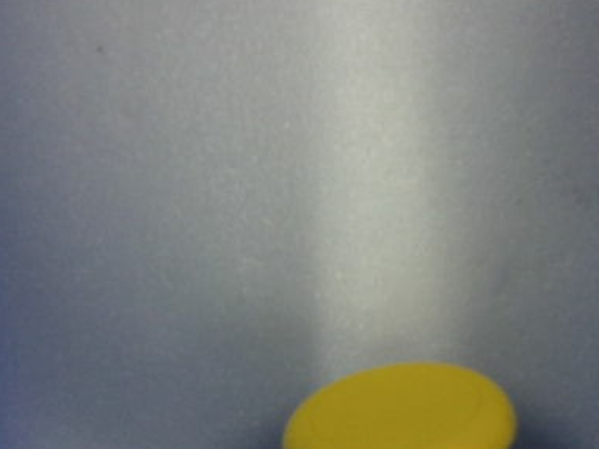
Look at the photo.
Q1. Checking: how far is pixel [251, 310] from my camera right now? Give it in cm.
A1. About 15 centimeters.

Q2. Can you estimate how far pixel [123, 62] is from pixel [123, 226]? Give it in cm.
A2. About 3 centimeters.

Q3. Depth estimate for pixel [359, 277], please. Give it in cm.
A3. About 14 centimeters.

Q4. How far is pixel [162, 407] from me, looking through this camera? Give it in cm.
A4. About 15 centimeters.

Q5. what depth is pixel [123, 226] at
Give it in cm.
A5. About 15 centimeters.

Q6. How far is pixel [425, 160] from pixel [251, 310]? Give it in cm.
A6. About 5 centimeters.

